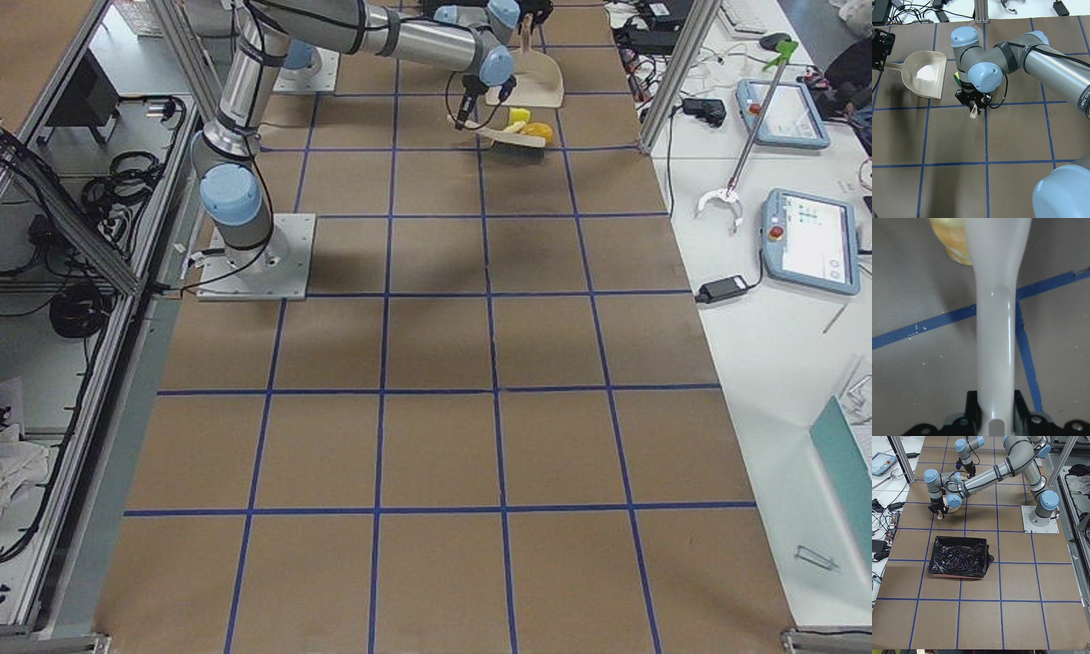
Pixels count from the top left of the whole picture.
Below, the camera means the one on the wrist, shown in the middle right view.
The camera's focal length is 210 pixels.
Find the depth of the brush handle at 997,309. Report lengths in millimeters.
I'd say 118 mm.

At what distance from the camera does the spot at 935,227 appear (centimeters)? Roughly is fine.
I'd estimate 13 cm.

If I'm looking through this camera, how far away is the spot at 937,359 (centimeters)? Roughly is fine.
Around 19 cm.

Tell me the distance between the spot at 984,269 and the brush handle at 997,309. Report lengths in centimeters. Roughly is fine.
Close to 2 cm.

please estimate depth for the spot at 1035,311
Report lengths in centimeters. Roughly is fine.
The depth is 18 cm.

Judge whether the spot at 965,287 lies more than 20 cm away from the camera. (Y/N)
N

